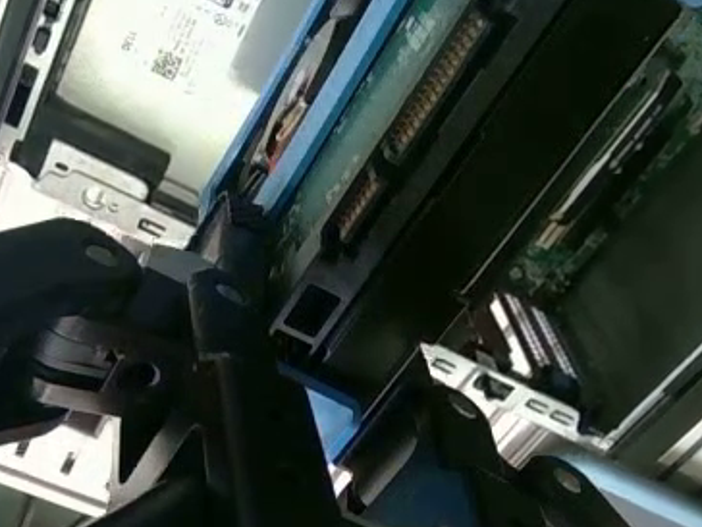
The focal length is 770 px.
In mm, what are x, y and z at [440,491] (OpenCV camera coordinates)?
(12, 31, 106)

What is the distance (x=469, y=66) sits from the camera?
4.52 inches

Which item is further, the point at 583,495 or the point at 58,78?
the point at 58,78

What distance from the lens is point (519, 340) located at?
45.7 centimetres

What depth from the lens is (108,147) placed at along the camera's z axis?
30.9 cm

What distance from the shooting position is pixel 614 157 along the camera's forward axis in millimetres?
412

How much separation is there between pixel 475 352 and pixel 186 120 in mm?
173

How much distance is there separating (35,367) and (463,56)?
7.5 cm

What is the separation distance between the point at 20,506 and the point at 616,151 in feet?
5.12

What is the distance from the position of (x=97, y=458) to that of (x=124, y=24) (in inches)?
16.35

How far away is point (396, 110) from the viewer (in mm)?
122

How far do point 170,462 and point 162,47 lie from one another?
0.24 meters

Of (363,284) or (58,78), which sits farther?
(58,78)

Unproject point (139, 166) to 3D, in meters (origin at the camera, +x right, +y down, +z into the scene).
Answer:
(-0.087, -0.040, 0.312)

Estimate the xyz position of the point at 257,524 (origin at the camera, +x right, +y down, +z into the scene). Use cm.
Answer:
(-0.9, 2.5, 7.2)

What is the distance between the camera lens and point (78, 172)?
0.30 meters

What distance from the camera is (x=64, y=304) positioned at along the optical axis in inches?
3.85

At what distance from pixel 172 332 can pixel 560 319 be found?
43.7cm

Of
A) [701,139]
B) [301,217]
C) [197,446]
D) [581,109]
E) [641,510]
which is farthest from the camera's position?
[641,510]

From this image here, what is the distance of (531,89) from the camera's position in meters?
0.12

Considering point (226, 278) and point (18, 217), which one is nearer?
point (226, 278)

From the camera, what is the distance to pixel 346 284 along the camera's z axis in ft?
0.42

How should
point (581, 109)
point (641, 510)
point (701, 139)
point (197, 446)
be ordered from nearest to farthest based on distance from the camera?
point (197, 446) → point (581, 109) → point (701, 139) → point (641, 510)
